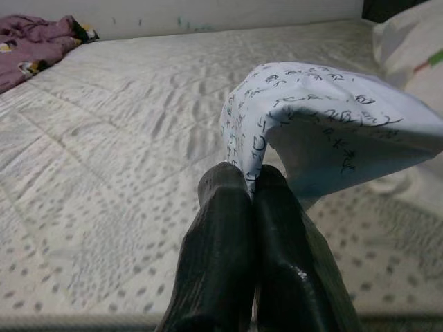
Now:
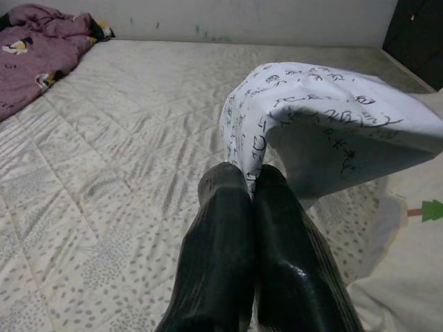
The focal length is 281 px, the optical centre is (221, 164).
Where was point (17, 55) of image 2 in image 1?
[1, 54]
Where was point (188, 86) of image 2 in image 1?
[173, 59]
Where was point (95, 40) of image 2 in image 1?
[80, 41]
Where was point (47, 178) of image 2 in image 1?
[27, 130]
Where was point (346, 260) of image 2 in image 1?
hidden
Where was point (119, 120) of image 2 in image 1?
[104, 86]
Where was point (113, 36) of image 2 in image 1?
[97, 38]
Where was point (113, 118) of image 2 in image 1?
[98, 86]
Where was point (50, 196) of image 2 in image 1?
[30, 140]
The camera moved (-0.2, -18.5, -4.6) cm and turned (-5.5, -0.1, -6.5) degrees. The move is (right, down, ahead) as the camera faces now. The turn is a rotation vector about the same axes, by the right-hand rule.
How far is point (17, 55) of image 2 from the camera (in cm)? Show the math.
Same point in image 1: (1, 54)
Lens distortion: small
Without the rotation = (1, 54) rotated by (5.5, 0.1, 6.5) degrees = (7, -4)
Shift in y = -4 - 55 = -59 px
Pixels from centre = -4 - 164 = -168 px
Depth = (focal length · move down - pixels from centre · move ahead) / shift = (281 · (-18.5) - (-168) · (-4.6)) / (-59) = (-5198.5 - 772.8) / (-59) = -5971.3 / (-59) = 101.2 cm
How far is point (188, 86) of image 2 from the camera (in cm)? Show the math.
Same point in image 1: (173, 59)
Lens distortion: small
Without the rotation = (173, 59) rotated by (5.5, 0.1, 6.5) degrees = (186, 22)
Shift in y = 22 - 86 = -64 px
Pixels from centre = 22 - 164 = -142 px
Depth = (focal length · move down - pixels from centre · move ahead) / shift = (281 · (-18.5) - (-142) · (-4.6)) / (-64) = (-5198.5 - 653.2) / (-64) = -5851.7 / (-64) = 91.4 cm
